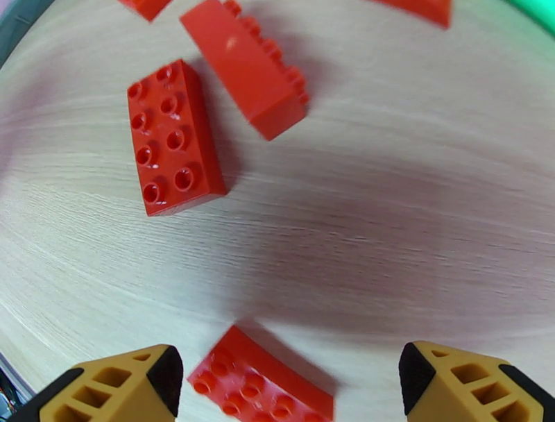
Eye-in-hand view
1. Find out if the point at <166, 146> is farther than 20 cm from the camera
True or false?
false
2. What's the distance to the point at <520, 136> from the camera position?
about 10.1 cm
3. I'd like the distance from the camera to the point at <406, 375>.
about 8.4 cm
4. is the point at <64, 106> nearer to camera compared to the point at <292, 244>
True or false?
false
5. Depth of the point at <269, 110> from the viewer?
about 9.1 cm
